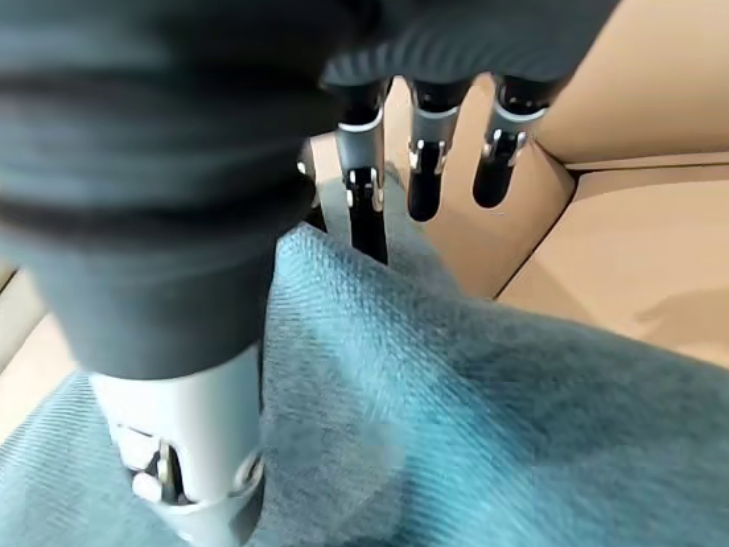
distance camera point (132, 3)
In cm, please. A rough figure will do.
4 cm.
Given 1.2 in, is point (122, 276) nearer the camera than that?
No.
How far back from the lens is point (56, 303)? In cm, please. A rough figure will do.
5 cm.
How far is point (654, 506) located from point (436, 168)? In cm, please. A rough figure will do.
14 cm.
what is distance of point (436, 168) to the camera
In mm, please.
182 mm.
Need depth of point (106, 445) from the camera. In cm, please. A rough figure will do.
12 cm.
